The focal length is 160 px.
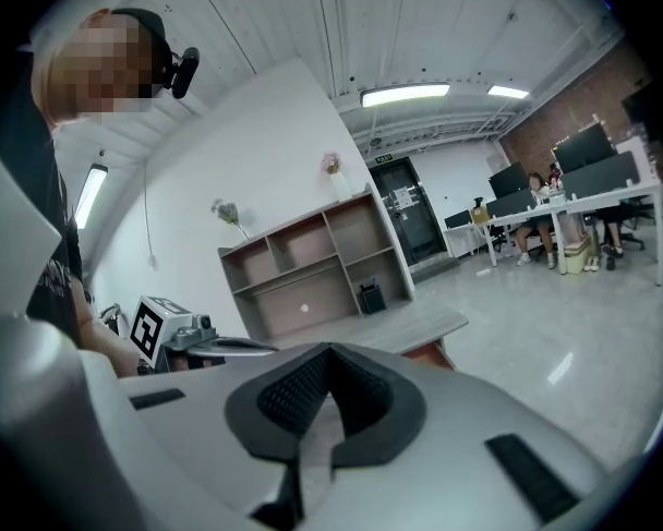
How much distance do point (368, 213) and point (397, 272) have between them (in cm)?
33.1

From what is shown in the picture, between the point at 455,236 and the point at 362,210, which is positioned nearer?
the point at 362,210

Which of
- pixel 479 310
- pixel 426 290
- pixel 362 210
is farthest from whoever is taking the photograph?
pixel 426 290

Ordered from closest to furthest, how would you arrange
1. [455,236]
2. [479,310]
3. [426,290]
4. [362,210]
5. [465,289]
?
[362,210]
[479,310]
[465,289]
[426,290]
[455,236]

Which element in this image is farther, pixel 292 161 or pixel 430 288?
pixel 430 288

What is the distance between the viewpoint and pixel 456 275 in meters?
2.422

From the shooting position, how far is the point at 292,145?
32.92 inches

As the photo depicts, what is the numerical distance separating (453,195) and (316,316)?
3.837 metres

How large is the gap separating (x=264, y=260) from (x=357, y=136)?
7.752 ft

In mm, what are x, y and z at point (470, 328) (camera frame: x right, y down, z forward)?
(1239, 568, 1169)

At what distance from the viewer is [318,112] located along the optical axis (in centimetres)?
80.9

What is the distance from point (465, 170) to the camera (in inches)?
110.36

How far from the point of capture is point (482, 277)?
1.870m

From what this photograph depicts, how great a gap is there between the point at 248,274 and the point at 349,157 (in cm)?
88.2

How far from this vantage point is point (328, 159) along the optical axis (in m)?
0.699

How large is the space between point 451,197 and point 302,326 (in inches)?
152.64

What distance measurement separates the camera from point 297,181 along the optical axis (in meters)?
0.848

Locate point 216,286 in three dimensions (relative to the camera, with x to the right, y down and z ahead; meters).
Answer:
(-0.755, 0.139, 0.949)

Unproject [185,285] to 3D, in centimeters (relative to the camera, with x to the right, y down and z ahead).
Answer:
(-108.3, 15.1, 98.5)

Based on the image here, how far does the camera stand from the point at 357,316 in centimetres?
76.6

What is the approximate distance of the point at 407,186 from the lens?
3.137m

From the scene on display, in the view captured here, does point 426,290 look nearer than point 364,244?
No

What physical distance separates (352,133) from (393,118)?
0.707m
